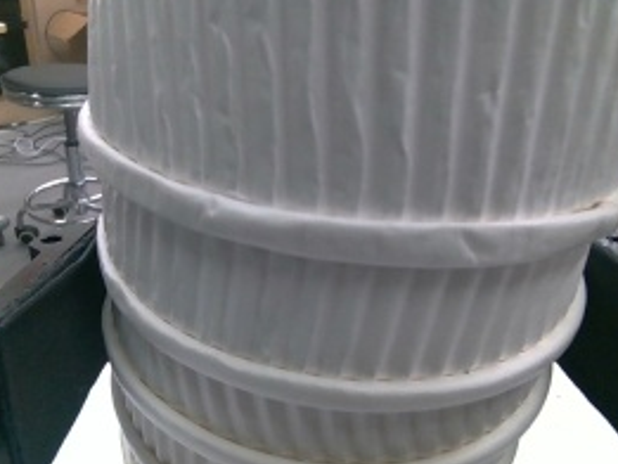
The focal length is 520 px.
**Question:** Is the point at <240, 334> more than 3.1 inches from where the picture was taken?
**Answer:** No

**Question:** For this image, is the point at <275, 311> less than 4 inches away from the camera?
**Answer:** Yes

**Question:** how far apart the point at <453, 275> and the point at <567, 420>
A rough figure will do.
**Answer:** 13 inches

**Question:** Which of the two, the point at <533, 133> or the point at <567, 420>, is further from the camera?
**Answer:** The point at <567, 420>

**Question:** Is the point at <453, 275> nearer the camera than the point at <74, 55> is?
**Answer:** Yes

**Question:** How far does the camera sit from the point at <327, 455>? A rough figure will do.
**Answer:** 2 inches

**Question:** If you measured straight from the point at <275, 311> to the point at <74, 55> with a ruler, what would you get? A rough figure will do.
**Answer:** 106 inches

